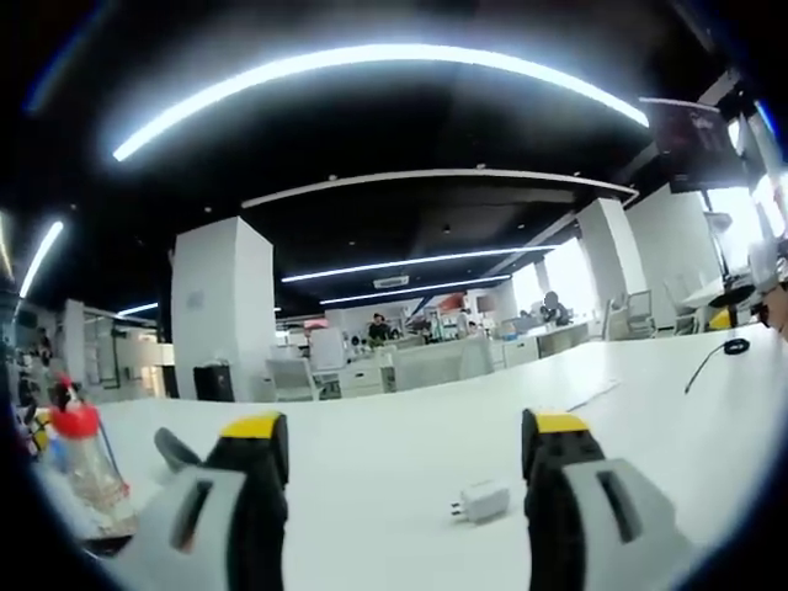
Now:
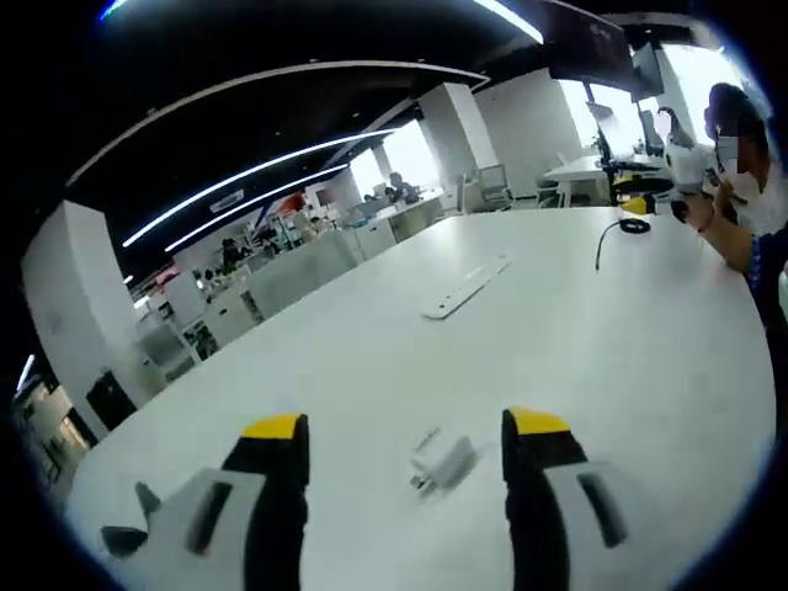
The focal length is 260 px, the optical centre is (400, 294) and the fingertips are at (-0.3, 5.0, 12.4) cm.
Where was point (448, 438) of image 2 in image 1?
[492, 487]
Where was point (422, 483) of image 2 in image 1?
[458, 512]
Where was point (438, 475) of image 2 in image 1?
[473, 511]
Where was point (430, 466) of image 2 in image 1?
[469, 499]
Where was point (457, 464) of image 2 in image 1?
[492, 510]
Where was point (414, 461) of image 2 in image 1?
[461, 493]
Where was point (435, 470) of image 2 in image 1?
[471, 503]
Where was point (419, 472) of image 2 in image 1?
[460, 501]
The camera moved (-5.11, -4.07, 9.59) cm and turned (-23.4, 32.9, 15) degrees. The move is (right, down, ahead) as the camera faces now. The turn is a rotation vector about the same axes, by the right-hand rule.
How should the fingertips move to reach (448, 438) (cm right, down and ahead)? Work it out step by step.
Same point in image 1: (492, 487)
Lens distortion: too large to triangulate
Estimated depth: about 19.7 cm
Right of the camera: about 4.2 cm
Down from the camera: about 12.4 cm
Offset = (right, down, depth) - fingertips = (4.2, 12.4, 19.7) - (-0.3, 5.0, 12.4) = (4.5, 7.4, 7.3) cm
Would closing now pinch that exact spot? no
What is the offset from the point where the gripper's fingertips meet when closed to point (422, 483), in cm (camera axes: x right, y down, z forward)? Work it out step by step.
Same point in image 1: (458, 512)
Lens distortion: too large to triangulate
Estimated depth: about 18.4 cm
Right of the camera: about 2.0 cm
Down from the camera: about 16.6 cm
Offset = (right, down, depth) - fingertips = (2.0, 16.6, 18.4) - (-0.3, 5.0, 12.4) = (2.3, 11.6, 6.0) cm
Would closing now pinch that exact spot? no
